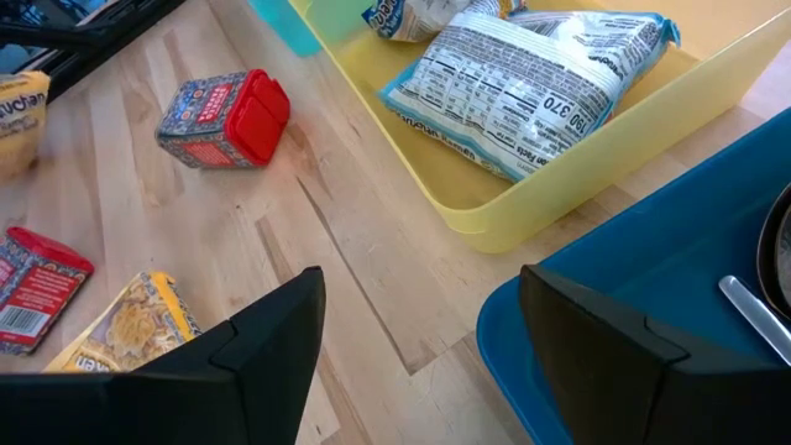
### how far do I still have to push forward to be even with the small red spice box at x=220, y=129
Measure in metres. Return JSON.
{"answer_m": 0.189}

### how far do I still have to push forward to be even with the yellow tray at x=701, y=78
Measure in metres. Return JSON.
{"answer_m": 0.075}

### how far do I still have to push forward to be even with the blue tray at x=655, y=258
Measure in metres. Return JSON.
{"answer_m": 0.065}

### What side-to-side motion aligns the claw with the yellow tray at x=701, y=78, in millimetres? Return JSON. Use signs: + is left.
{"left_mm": -114}

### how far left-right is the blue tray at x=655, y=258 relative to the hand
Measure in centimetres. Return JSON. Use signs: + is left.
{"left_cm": -10.6}

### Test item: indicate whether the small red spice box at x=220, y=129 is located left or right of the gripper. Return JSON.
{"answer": "left"}

